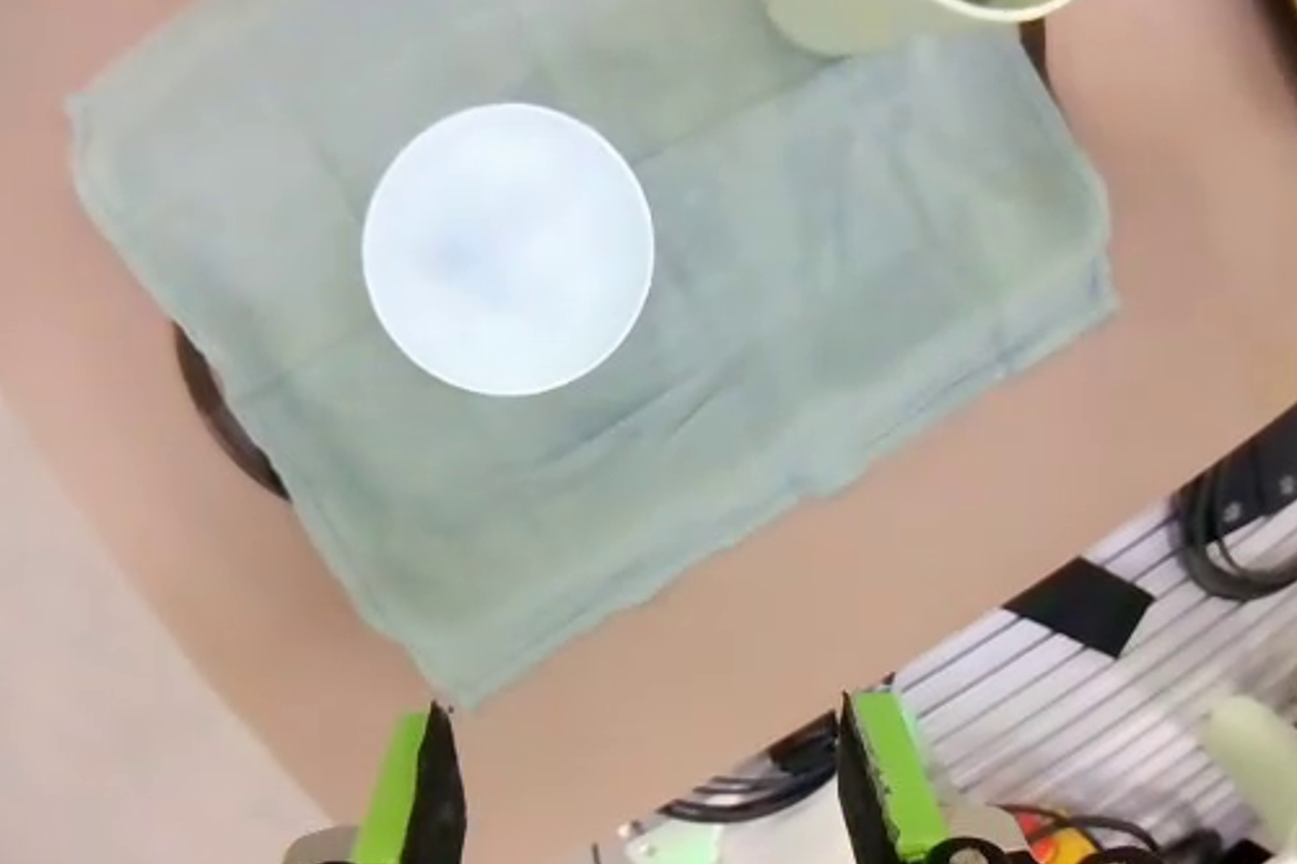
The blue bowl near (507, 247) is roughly 12 centimetres across.
